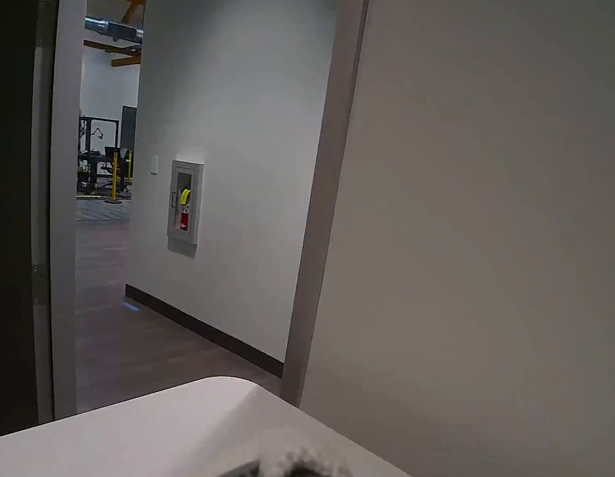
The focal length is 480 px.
**How far off is the point at [20, 44] from whoever took this picture?
A. 106 centimetres B. 58 centimetres C. 31 centimetres D. 195 centimetres**
A.

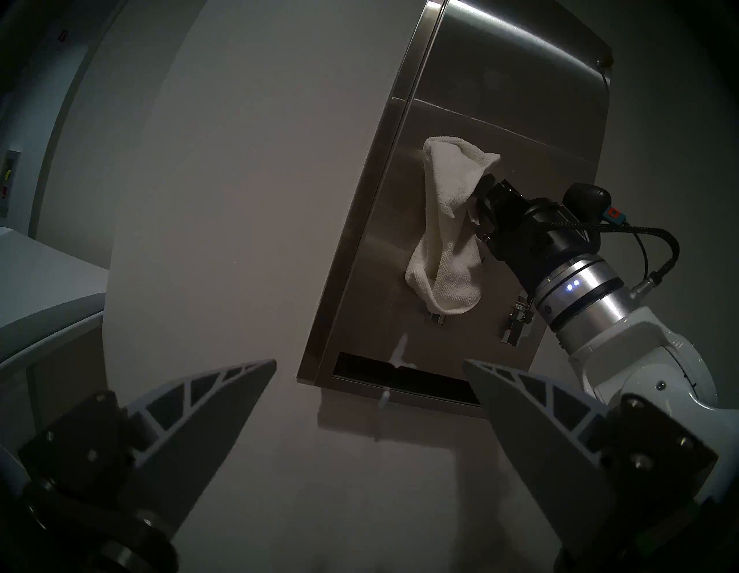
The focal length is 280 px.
**How far off is the cloth near [444, 232] from whoever took this picture?
A. 12 centimetres B. 19 centimetres C. 29 centimetres D. 8 centimetres**
C.

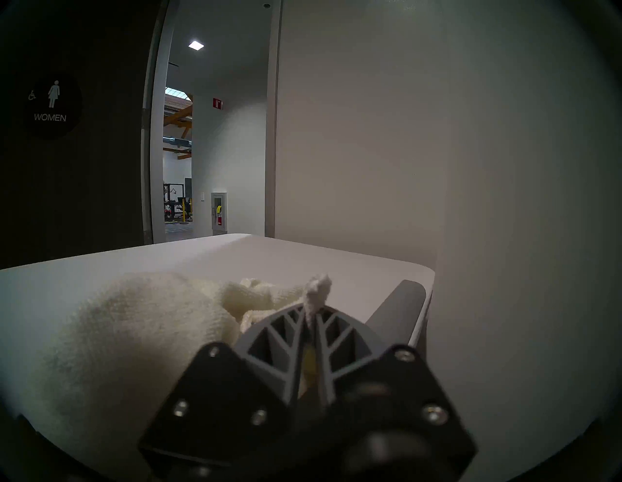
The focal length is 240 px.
**How far off is the point at [405, 193] from whoever took this picture?
A. 52 centimetres B. 11 centimetres C. 24 centimetres**
A.

